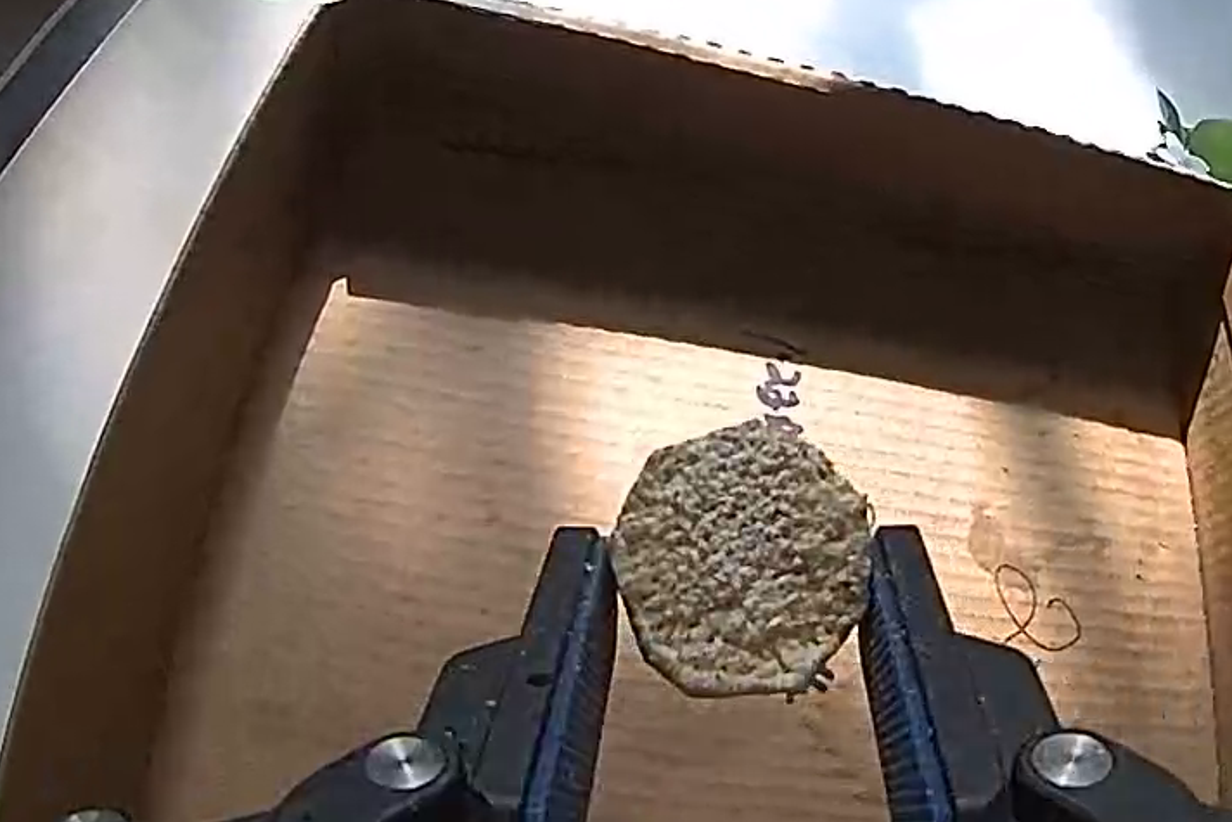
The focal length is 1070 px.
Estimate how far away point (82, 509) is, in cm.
13.3
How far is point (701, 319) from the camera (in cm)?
21.3
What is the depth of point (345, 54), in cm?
19.9
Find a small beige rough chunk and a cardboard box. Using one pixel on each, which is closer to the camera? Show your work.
Small beige rough chunk: at (737, 545), depth ≈ 11.8 cm
Cardboard box: at (487, 256), depth ≈ 21.0 cm
Depths: 11.8 < 21.0
Closer to the camera: small beige rough chunk
